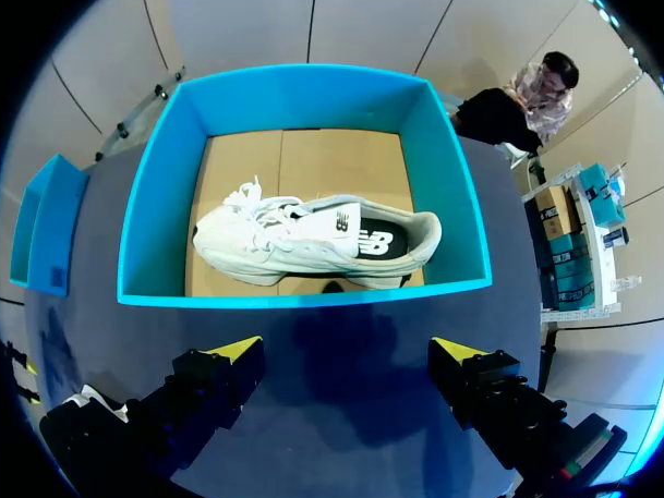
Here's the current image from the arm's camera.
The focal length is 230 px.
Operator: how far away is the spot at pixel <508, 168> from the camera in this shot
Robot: 41.7 centimeters
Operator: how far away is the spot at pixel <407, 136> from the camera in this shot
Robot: 34.7 centimeters
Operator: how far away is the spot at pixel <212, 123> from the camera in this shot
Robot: 31.0 centimeters
